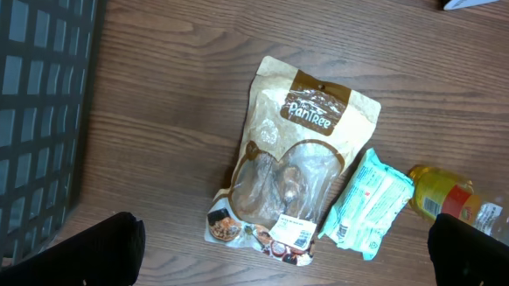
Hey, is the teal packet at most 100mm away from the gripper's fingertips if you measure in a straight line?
No.

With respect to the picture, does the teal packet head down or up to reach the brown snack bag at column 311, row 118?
up

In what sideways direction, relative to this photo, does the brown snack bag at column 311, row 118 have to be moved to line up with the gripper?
left

